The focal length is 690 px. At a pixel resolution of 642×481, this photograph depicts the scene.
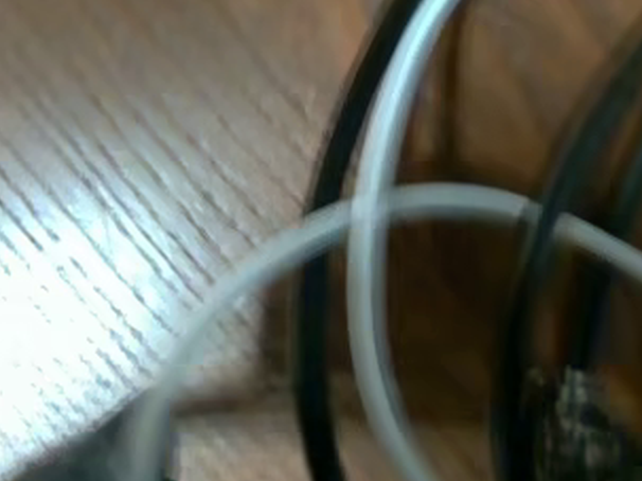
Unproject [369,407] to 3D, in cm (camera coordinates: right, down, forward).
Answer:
(0.8, 2.8, 11.7)

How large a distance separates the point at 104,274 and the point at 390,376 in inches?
1.99

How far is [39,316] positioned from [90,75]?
0.140 ft

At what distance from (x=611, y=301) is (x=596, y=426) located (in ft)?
0.119

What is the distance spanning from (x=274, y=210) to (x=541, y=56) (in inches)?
1.86

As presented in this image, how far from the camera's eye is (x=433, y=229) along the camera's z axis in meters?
0.108

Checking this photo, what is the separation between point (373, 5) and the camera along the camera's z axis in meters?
0.100

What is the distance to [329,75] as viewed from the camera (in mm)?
103

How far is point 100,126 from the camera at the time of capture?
0.109m

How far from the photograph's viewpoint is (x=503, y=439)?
0.116 metres

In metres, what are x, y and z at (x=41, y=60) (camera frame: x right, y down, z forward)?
(-0.044, -0.028, 0.107)

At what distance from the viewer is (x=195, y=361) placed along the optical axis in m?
0.119

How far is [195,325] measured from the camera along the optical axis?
4.62 inches

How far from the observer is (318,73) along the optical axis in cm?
10.3

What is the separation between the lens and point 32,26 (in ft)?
0.345

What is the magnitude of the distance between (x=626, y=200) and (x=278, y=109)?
55 millimetres

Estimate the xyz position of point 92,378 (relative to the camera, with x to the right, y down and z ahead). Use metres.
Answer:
(-0.040, 0.024, 0.122)

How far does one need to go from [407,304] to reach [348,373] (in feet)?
0.051
